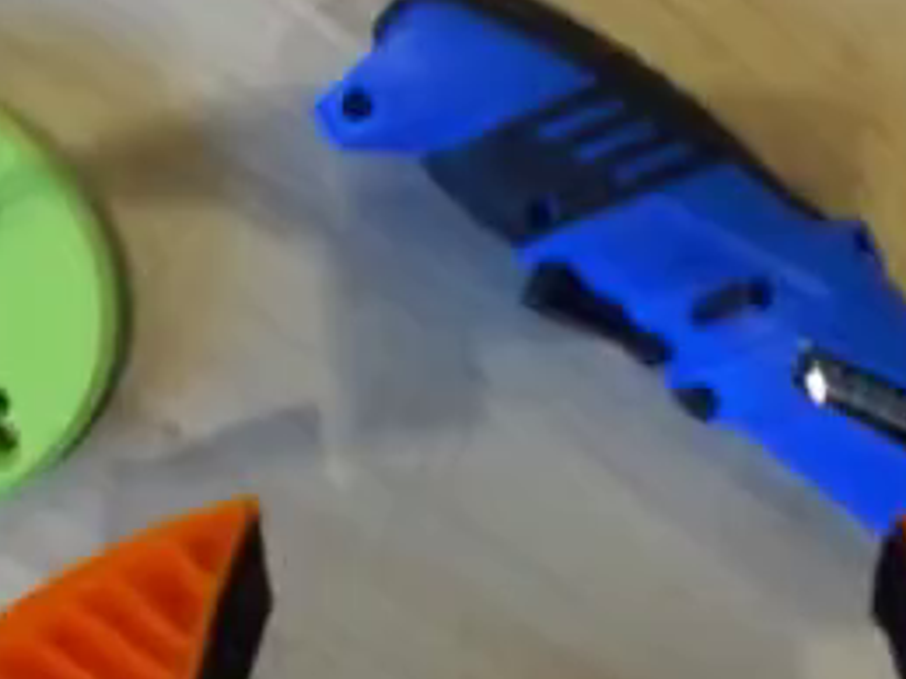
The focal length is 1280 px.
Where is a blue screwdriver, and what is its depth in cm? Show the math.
Position in the image: (715, 288)
Opposite edges: (676, 392), (810, 209)
Size in pixels = √((810 - 676)² + (392 - 209)²) = 227 px
True size ≈ 4.7 cm
Distance from the camera = focal length · true size / size in pixels = 1280 · 4.7 / 227 = 26.5 cm
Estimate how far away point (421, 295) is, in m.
0.288
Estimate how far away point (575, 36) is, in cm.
25.3
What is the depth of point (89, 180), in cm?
26.6
